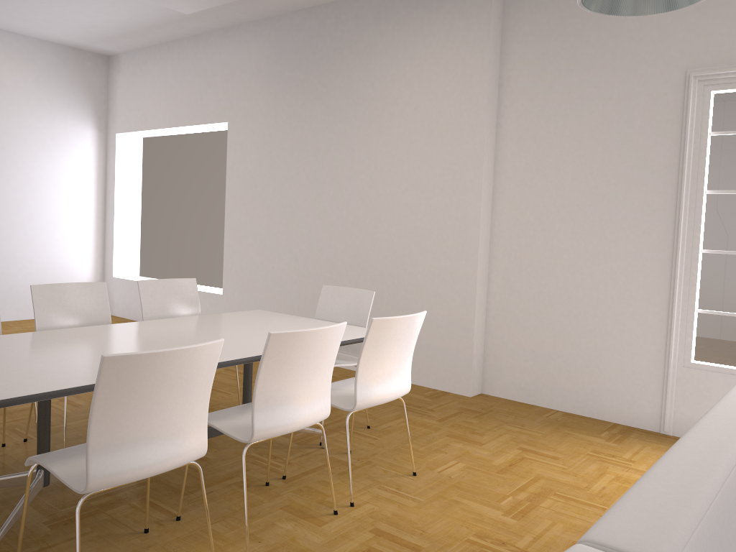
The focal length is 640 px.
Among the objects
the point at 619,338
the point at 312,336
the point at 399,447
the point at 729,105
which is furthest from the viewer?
the point at 619,338

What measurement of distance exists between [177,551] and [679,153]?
3.94 metres

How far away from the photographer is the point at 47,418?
9.41ft

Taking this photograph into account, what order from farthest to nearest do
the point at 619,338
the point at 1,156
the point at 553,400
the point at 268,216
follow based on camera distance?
the point at 1,156, the point at 268,216, the point at 553,400, the point at 619,338

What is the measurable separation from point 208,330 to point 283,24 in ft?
13.2

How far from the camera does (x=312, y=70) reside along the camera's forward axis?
6288 mm

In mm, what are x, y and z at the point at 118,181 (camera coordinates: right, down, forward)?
(-3369, -1098, 8620)

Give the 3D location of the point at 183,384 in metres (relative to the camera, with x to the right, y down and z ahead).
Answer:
(-0.65, 0.43, 2.25)

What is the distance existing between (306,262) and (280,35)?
2361 mm

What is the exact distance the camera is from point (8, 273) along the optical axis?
7.81m

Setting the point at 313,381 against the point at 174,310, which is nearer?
the point at 313,381

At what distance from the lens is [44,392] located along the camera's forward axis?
2.27 m

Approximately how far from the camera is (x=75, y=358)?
9.27 ft

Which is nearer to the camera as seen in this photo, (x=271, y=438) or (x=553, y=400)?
(x=271, y=438)

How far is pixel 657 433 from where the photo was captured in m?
4.50

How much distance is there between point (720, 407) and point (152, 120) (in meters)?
7.49

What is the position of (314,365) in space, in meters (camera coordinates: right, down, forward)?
(-0.23, 0.45, 2.80)

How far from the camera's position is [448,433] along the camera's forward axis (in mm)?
4293

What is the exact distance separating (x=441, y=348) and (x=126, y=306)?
4898mm

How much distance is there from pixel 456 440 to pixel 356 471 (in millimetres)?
870

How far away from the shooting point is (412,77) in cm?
555

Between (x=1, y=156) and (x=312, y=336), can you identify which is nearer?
(x=312, y=336)

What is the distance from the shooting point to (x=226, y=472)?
3.45 meters
